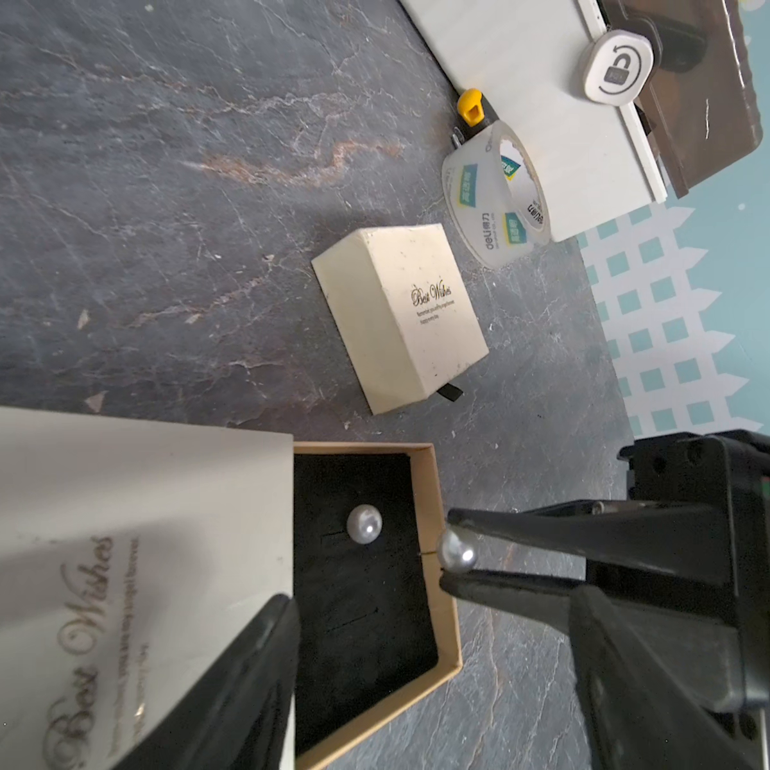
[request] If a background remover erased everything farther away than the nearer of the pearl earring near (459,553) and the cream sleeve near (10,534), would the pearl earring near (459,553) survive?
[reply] no
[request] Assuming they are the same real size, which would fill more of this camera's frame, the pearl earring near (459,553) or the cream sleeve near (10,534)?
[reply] the cream sleeve
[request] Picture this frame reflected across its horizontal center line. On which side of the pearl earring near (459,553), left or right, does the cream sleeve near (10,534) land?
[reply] left
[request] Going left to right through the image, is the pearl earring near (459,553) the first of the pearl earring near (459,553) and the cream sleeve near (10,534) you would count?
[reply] no
